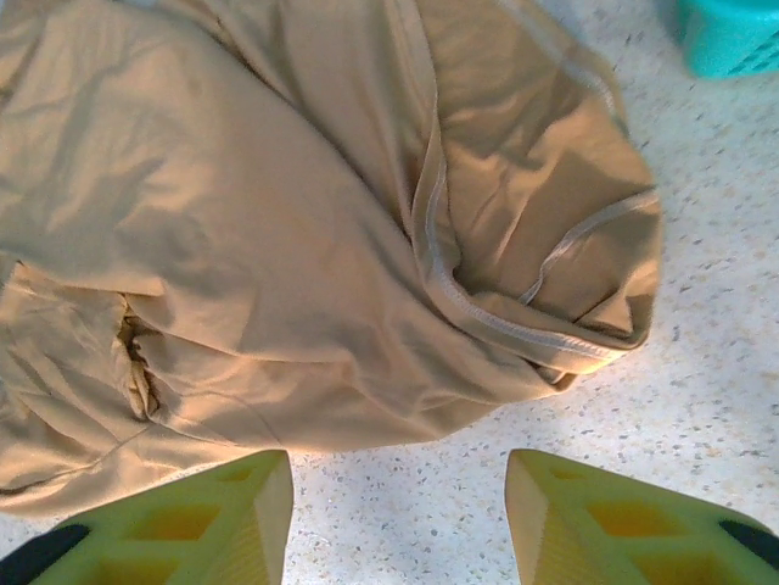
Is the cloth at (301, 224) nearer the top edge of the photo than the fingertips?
Yes.
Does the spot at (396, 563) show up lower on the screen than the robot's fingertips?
Yes.
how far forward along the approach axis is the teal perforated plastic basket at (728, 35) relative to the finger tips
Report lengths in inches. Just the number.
6.4
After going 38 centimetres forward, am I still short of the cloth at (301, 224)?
No.
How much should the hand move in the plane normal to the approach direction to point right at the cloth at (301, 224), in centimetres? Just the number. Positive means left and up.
[+6.2, -2.4]
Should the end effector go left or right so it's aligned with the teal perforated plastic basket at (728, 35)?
right
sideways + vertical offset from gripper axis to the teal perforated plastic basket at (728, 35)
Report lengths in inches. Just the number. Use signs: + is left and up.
[-5.6, +3.3]
